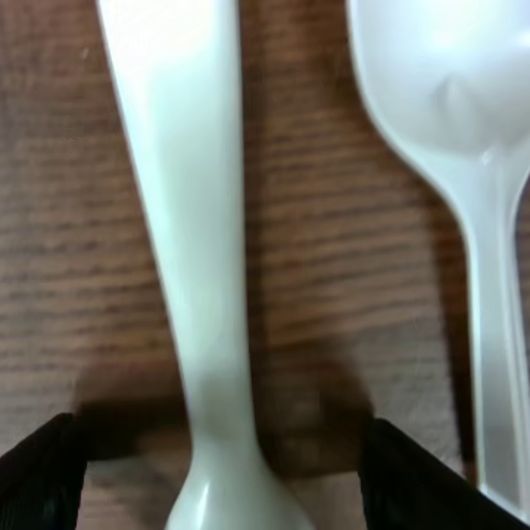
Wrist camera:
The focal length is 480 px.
To be level with the utensil @ (471, 65), the gripper must still advance 0.9 cm.
In the wrist camera image, the vertical offset of the utensil @ (471, 65) from the gripper's pointing line is 6.8 cm up.
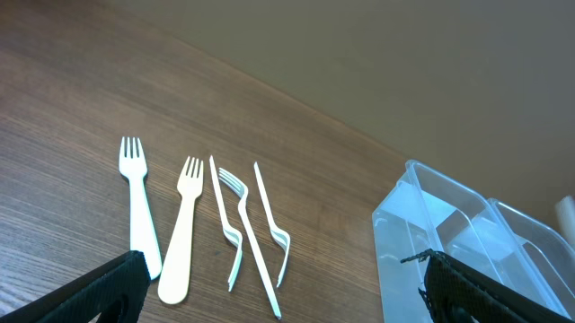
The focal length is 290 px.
To be level with the white plastic fork @ (232, 233), the gripper must still advance 15.7 cm.
In the wrist camera image, the vertical offset of the utensil @ (174, 279) from the gripper's pointing line is 11.5 cm down.
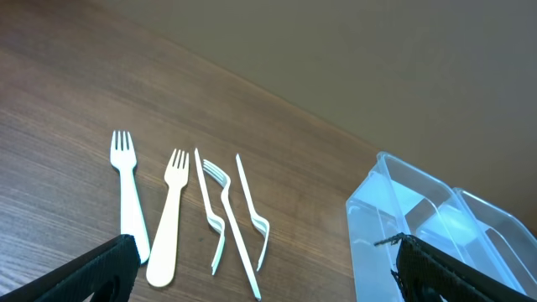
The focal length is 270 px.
To be level with the utensil @ (161, 265), the gripper must still advance 9.5 cm.
In the wrist camera image, the vertical offset of the utensil @ (161, 265) from the gripper's pointing line is 11.9 cm down.
